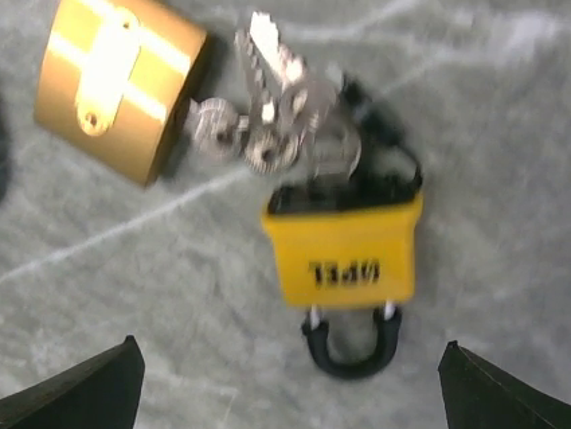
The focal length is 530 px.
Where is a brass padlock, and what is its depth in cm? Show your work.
Position in the image: (122, 67)
Edge pixels: (48, 40), (185, 109)
Span in pixels = sqrt((185 - 48)**2 + (109 - 40)**2) = 153 px
Real span ~ 4.6 cm
Distance = focal length * real span / span in pixels = 530 * 4.6 / 153 = 15.9 cm
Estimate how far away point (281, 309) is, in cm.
20.7
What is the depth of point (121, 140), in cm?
17.4
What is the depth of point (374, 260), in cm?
16.3
